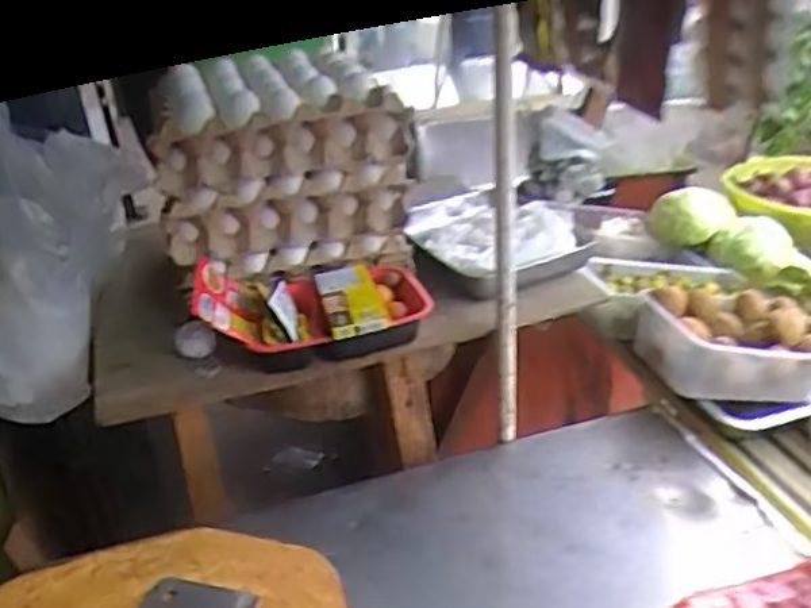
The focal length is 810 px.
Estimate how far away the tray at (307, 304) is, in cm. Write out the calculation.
Endpoints: (190, 301), (432, 310)
True size ≈ 27.9 cm
Size in the image = √((432 − 190)² + (310 − 301)²) = 242 px
Depth = focal length × true size ÷ size in the image = 810 × 27.9 ÷ 242 = 93.4 cm
